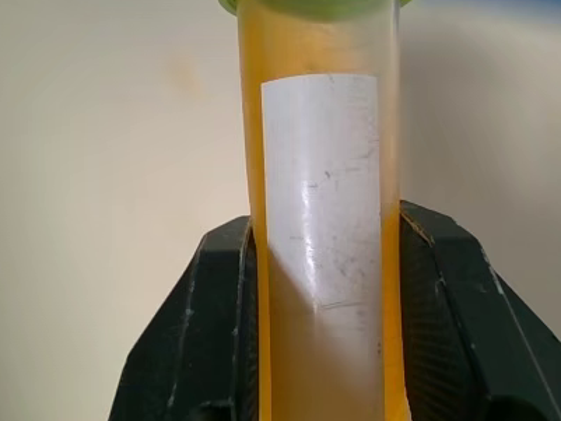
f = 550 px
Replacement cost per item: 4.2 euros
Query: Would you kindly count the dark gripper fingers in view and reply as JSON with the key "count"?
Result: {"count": 2}
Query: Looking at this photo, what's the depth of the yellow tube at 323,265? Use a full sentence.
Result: The yellow tube at 323,265 is at a depth of 82 mm.
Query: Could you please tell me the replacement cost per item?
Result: The replacement cost is 4.2 euros per item.
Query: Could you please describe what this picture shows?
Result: A yellow-orange tube with a green cap and a scuffed white label is positioned between two dark gripper fingers against a pale background.
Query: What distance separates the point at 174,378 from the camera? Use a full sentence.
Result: Along the camera's viewing axis, the point at 174,378 is 62 mm out.
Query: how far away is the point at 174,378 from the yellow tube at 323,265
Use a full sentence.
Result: The Euclidean distance from the yellow tube at 323,265 to the point at 174,378 measures 29 mm.
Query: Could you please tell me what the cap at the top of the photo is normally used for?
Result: It is normally used to close the end of a container.
